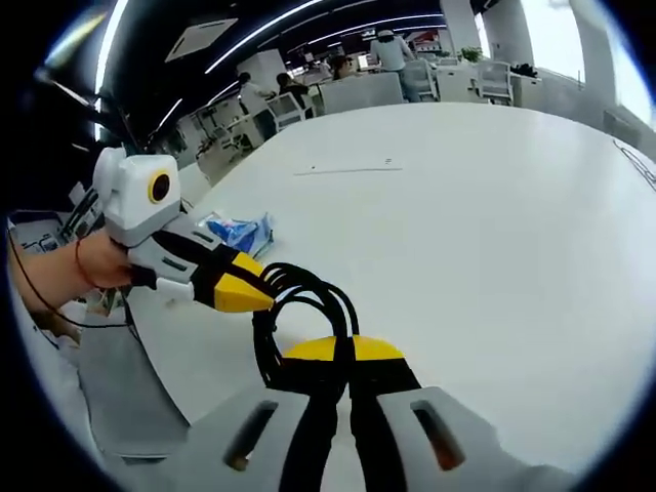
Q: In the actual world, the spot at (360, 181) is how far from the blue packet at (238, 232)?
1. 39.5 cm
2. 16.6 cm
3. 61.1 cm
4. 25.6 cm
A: 4. 25.6 cm
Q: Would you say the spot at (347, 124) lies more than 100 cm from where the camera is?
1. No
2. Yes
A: 1. No
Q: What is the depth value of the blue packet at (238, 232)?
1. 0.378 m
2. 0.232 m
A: 1. 0.378 m
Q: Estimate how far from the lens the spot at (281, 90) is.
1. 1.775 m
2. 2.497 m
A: 2. 2.497 m
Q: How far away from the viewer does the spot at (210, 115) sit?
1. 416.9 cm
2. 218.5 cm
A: 1. 416.9 cm
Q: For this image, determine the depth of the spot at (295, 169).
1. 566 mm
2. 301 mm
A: 1. 566 mm
